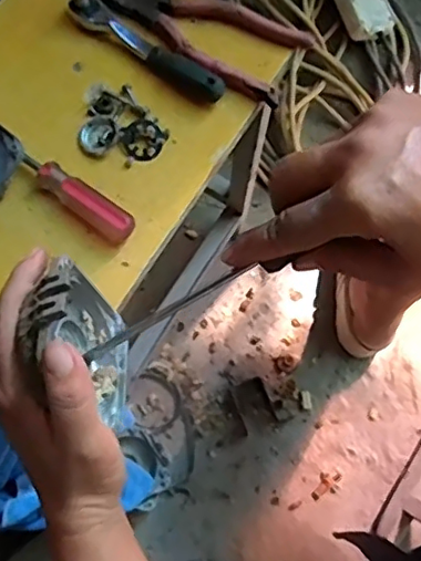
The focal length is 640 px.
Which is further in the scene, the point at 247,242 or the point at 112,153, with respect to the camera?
the point at 112,153

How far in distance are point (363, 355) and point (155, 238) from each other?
497mm

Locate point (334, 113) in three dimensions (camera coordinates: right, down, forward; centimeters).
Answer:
(19.4, -26.1, 101.3)

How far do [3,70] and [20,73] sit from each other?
1.4 centimetres

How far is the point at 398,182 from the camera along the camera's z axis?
28.0 cm

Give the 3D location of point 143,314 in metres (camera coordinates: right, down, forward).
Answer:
(-0.099, 0.051, 0.947)

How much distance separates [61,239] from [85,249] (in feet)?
0.067

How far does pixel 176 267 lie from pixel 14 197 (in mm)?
464

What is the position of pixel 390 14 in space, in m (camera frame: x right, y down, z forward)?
(0.287, -0.422, 1.036)

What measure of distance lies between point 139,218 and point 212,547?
1.726 ft

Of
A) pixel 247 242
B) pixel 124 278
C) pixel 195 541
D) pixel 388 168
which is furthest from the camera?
pixel 195 541

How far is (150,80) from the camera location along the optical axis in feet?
1.782

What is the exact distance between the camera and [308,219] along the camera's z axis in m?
0.303

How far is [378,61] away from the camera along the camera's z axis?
1020 mm

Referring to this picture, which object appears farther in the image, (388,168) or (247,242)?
(247,242)

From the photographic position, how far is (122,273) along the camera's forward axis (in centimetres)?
49.5

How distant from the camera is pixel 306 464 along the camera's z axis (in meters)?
0.870

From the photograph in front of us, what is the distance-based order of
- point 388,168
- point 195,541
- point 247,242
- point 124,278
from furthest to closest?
point 195,541, point 124,278, point 247,242, point 388,168

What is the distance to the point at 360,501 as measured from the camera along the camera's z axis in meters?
0.853

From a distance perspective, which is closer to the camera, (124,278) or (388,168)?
(388,168)

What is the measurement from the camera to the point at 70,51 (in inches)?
21.56

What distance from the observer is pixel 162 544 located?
2.773 feet

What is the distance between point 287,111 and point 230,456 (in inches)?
20.79
